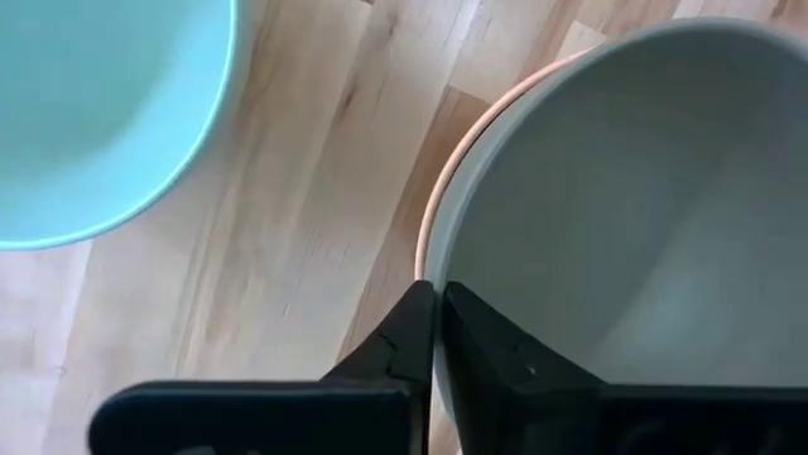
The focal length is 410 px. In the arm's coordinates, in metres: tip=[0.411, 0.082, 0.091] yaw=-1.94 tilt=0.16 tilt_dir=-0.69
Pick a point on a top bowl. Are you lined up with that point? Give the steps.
Top bowl: at (116, 67)
Going straight down, the gripper lands at: (417, 227)
Gap right in the image ≈ -0.138 m
Gap up in the image ≈ 0.079 m
Image right, in the arm's axes = (cos(yaw), sin(yaw)) = (cos(-1.94), sin(-1.94)) = (-0.361, -0.933)
Image up, in the arm's axes = (-sin(yaw), cos(yaw)) = (0.933, -0.361)
Move = gap right × image right + gap up × image up = -0.138 × (-0.361, -0.933) + 0.079 × (0.933, -0.361) = (0.124, 0.100) m
Goal = tip + move = (0.411, 0.082) + (0.124, 0.100) = (0.535, 0.182) m
Length of the move = √(0.124² + 0.100²) = 0.159 m
Lined up (within 0.02 m)? 0.159 ≥ 0.02, so no
